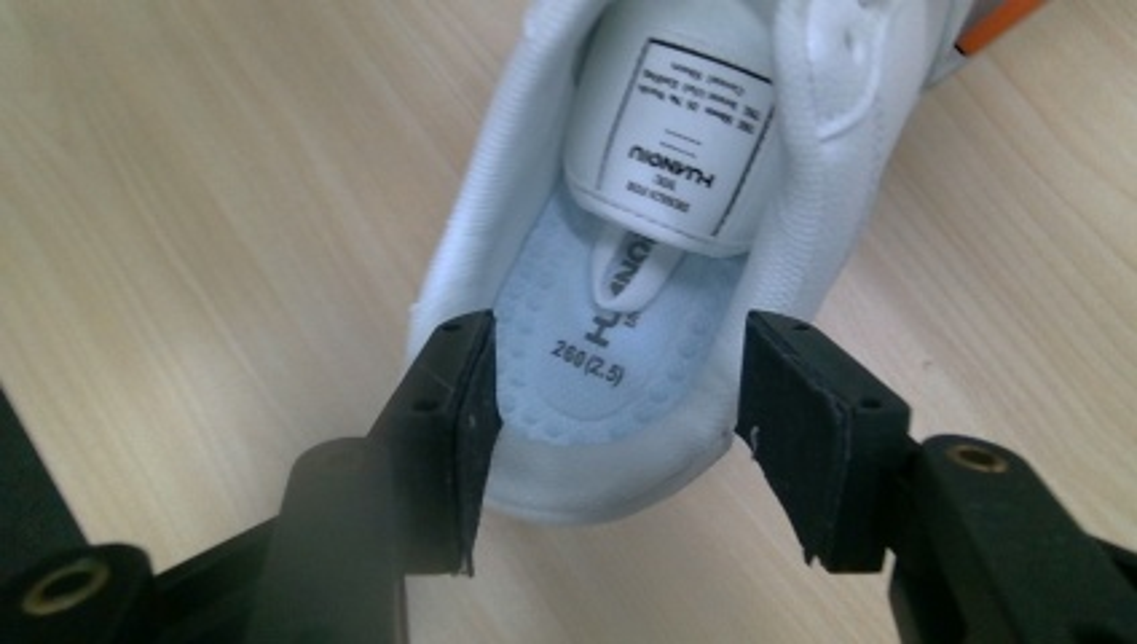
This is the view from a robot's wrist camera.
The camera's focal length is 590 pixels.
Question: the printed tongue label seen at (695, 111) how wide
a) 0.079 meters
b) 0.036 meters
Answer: b

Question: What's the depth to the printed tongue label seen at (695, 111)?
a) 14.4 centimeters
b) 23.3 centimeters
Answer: a

